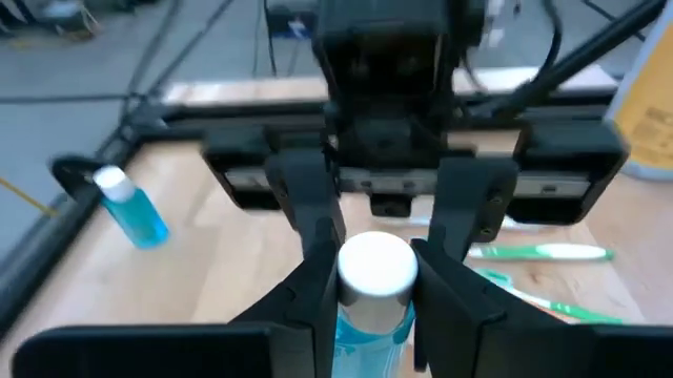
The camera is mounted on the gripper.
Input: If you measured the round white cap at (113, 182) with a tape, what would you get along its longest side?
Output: 37mm
